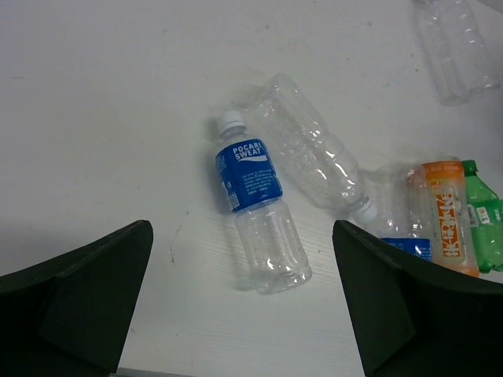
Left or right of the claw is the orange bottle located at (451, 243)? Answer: Right
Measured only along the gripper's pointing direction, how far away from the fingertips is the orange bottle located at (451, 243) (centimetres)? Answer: 11.2 centimetres
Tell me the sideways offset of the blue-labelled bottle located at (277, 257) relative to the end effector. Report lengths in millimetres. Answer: Right 34 millimetres
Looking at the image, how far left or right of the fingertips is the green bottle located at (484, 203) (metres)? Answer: Right 0.323 metres
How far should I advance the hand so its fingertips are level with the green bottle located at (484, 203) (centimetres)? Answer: 17.0 centimetres
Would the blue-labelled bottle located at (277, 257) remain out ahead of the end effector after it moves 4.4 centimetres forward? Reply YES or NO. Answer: YES
